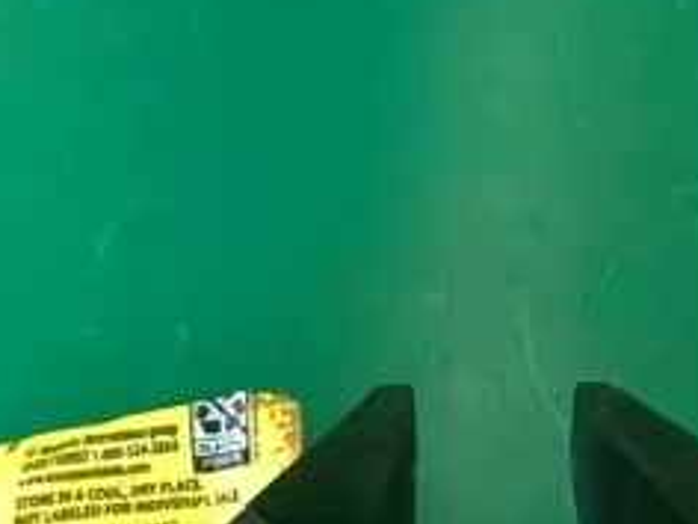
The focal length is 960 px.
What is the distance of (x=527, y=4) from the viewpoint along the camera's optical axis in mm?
176

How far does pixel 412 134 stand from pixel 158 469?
0.070 m

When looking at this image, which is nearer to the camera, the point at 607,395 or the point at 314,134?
the point at 607,395

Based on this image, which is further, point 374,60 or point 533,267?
point 374,60

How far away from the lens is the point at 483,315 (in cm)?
14.9

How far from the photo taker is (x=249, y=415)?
0.132 m

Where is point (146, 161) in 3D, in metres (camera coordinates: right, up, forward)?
(-0.035, 0.017, 0.169)

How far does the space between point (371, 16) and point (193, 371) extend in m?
0.074

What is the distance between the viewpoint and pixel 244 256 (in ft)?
0.520

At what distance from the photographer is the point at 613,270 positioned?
151mm

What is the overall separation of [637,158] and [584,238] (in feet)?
0.059

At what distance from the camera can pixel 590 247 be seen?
0.153 meters

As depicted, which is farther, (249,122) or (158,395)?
(249,122)

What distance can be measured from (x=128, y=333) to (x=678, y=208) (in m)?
0.091

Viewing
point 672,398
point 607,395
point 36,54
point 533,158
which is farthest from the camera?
point 36,54

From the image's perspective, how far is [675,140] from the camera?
0.525 ft

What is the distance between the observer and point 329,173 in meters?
0.164

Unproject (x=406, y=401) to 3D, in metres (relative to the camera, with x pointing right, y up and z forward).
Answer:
(0.006, -0.015, 0.102)

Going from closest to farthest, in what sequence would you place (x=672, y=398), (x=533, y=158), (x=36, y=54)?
(x=672, y=398)
(x=533, y=158)
(x=36, y=54)

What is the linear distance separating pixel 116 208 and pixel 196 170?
0.048ft

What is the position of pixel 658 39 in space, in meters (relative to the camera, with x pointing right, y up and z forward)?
(0.056, 0.040, 0.169)

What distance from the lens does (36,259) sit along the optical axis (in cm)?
16.2

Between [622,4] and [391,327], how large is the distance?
7.6 centimetres
